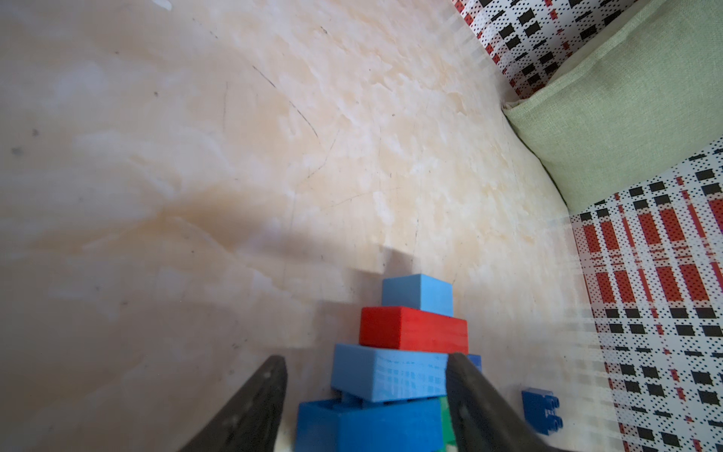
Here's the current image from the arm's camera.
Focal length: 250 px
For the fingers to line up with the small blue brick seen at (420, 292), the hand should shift 0.032 m right.
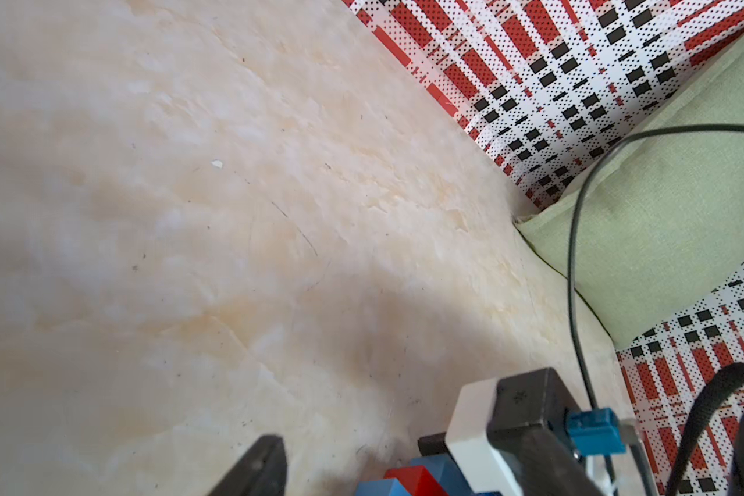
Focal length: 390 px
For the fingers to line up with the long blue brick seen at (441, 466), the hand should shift 0.025 m right.
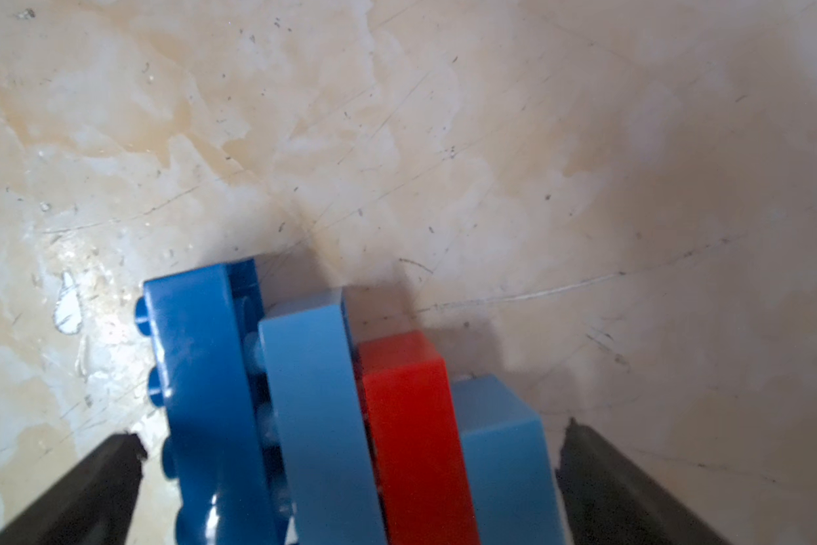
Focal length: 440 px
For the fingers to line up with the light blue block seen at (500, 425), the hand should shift 0.035 m right.
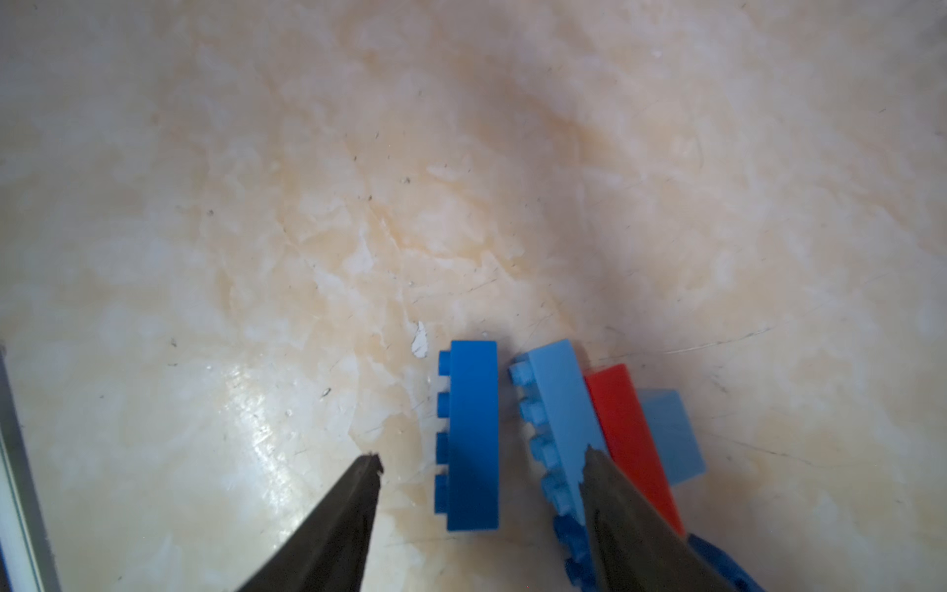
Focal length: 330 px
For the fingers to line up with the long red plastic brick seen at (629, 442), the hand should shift 0.061 m right.
